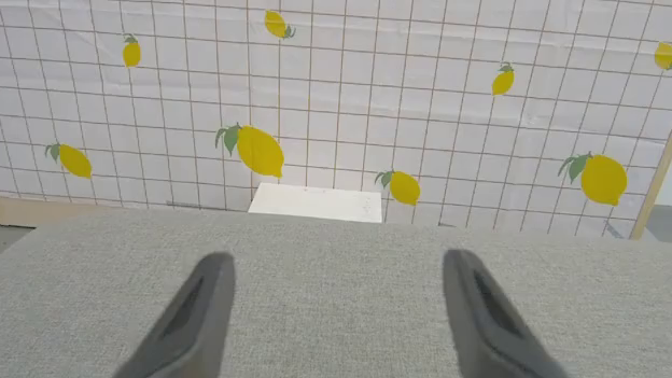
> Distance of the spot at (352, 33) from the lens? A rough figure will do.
Roughly 83cm.
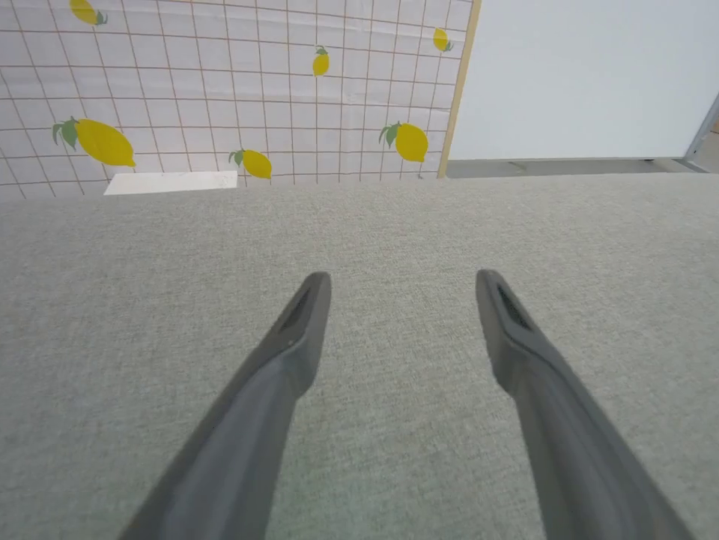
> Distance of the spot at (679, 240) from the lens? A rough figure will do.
Roughly 26cm.
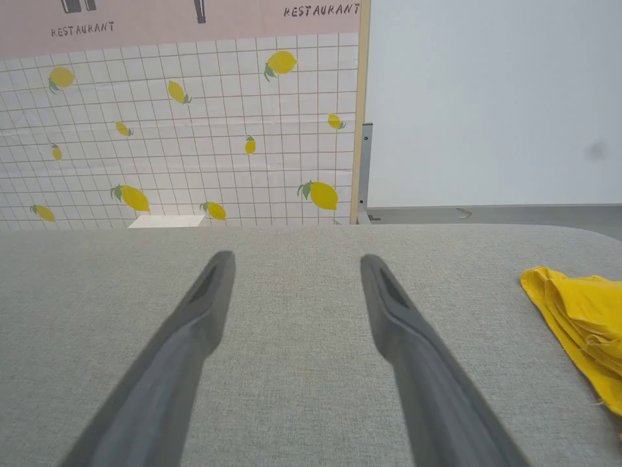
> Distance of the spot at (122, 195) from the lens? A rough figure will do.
Roughly 96cm.
